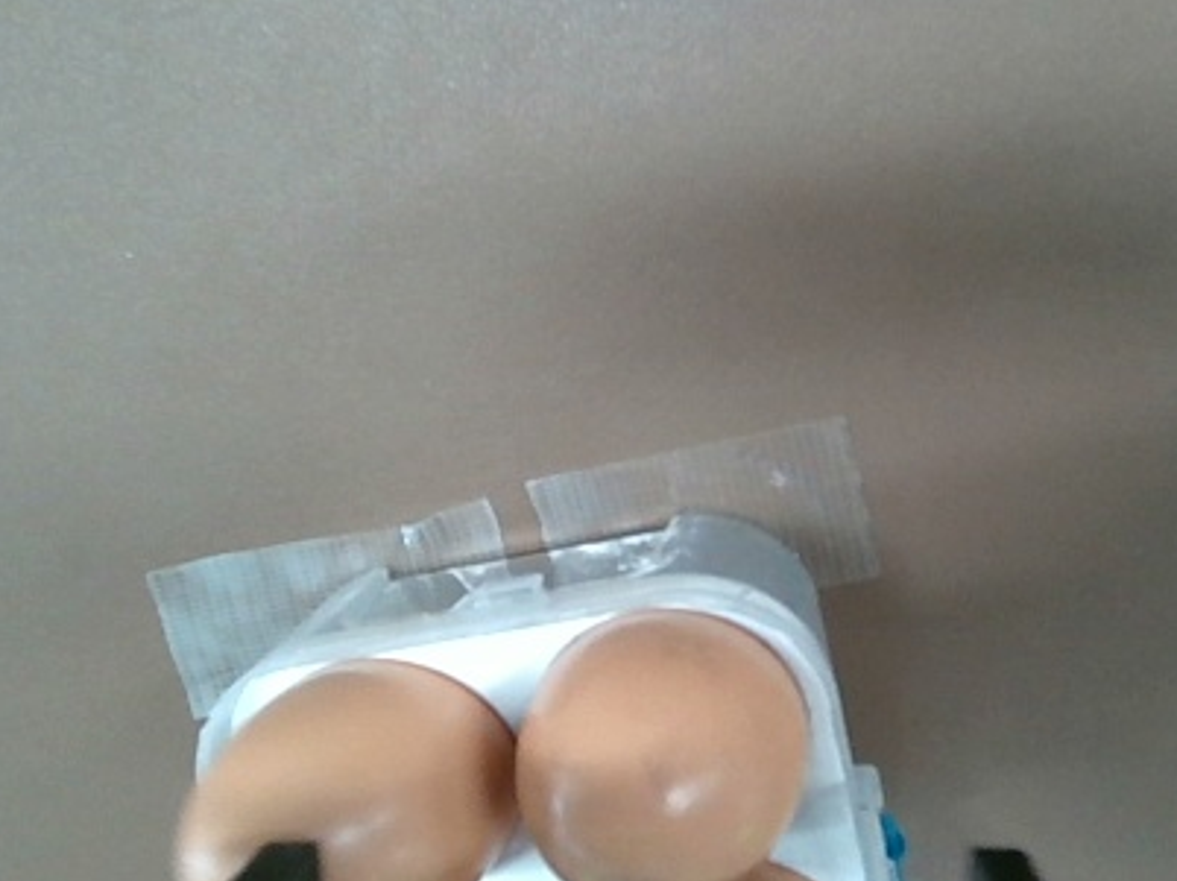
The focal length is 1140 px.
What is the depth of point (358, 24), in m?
0.174
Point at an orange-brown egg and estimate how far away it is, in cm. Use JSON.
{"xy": [660, 753], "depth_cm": 14.5}
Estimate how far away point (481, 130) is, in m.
0.177
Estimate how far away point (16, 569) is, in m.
0.205
